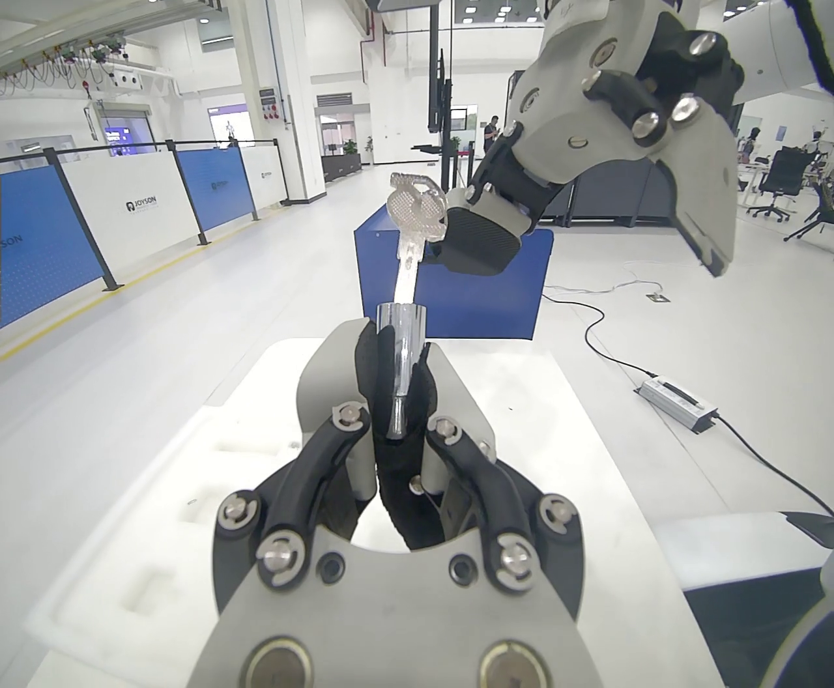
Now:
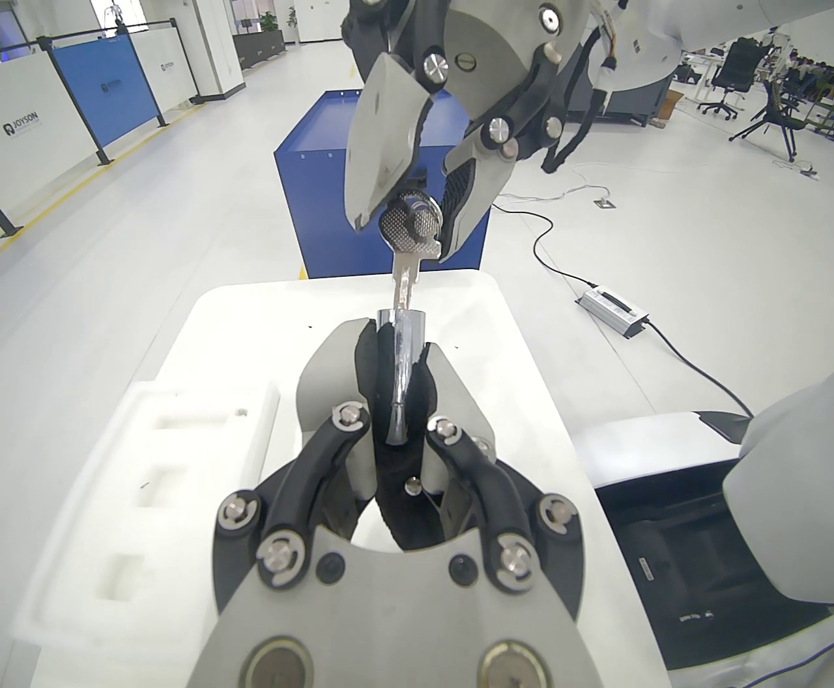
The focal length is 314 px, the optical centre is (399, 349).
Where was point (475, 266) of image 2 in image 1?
[528, 337]
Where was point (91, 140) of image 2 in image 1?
[196, 224]
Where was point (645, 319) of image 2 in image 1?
[714, 413]
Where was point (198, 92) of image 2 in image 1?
[288, 197]
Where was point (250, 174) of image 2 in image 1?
[321, 261]
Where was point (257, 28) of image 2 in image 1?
[340, 152]
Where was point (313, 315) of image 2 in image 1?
hidden
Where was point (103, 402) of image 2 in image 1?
[156, 442]
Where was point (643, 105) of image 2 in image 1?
hidden
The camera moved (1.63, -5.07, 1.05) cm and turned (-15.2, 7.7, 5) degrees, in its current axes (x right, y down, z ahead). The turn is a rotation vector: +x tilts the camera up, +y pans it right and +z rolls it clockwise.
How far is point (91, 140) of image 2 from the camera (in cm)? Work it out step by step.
In image 1: (196, 224)
Lens distortion: too large to triangulate
Depth by eye ≈ 298.6 cm
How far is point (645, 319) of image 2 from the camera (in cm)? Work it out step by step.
In image 1: (714, 413)
Lens distortion: too large to triangulate
Depth by eye ≈ 131.9 cm
